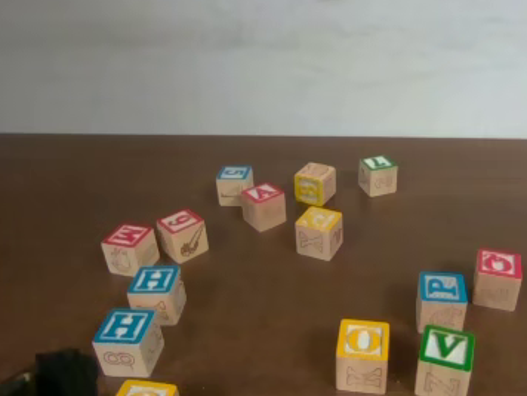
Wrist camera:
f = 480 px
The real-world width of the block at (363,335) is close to 0.029 meters.
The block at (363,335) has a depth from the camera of 0.290 meters.
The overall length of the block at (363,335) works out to 0.042 meters.
